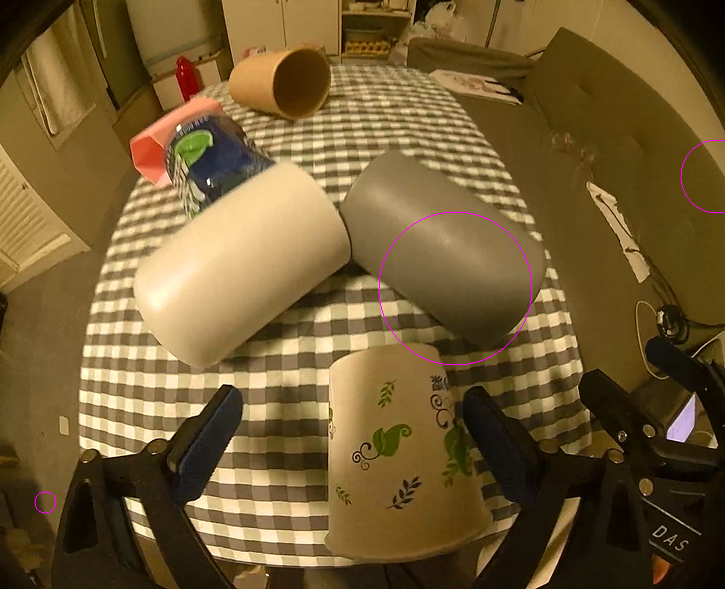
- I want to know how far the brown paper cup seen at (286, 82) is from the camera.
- 0.250 m
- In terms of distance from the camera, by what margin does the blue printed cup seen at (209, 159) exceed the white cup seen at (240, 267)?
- 0.021 m
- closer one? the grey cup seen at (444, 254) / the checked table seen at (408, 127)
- the grey cup
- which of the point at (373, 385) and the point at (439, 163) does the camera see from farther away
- the point at (439, 163)
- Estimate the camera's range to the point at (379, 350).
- 0.108 m
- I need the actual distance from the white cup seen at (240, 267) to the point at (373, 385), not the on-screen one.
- 0.073 m
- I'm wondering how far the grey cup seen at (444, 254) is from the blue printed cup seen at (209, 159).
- 0.144 m
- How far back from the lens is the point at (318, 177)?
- 0.209 m
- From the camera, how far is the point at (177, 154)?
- 0.141 m
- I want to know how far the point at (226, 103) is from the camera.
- 0.274 m
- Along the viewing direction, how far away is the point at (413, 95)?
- 0.280 m
